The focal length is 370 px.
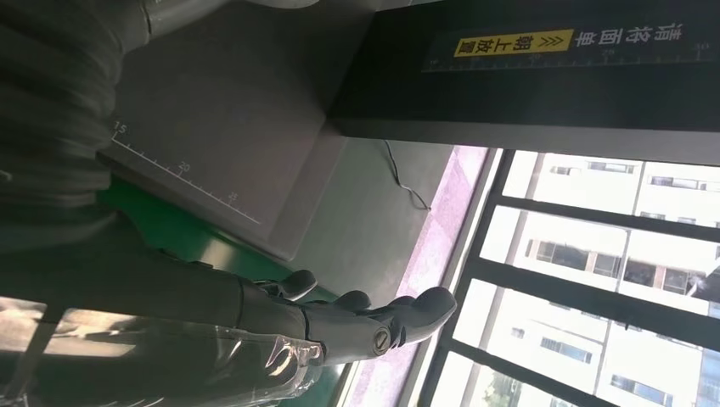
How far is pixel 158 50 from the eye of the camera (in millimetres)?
208

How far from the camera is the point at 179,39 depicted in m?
0.22
